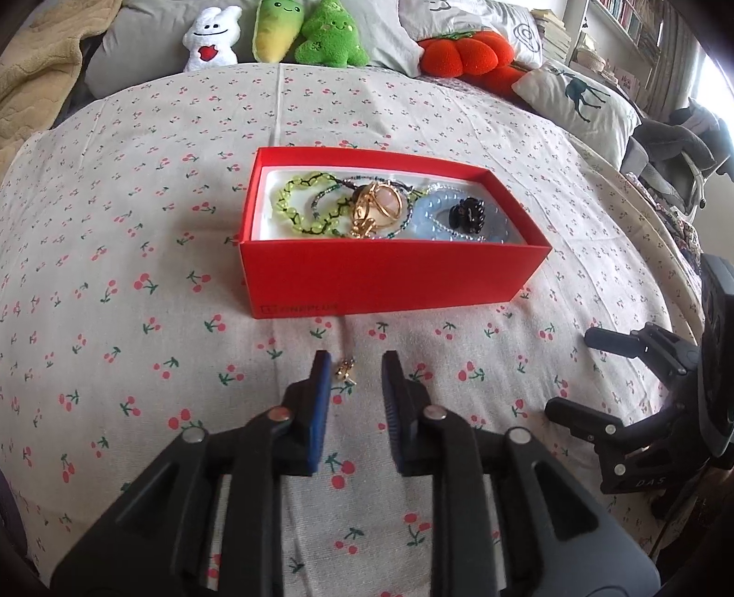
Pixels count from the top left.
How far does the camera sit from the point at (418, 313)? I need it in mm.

roughly 168 mm

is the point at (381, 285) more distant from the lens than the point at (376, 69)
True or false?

false

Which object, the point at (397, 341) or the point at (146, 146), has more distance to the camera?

the point at (146, 146)

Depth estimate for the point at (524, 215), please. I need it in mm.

roughly 169 mm

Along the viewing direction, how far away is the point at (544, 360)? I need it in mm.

roughly 164 mm

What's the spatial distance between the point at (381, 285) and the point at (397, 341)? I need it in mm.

roughly 34 mm

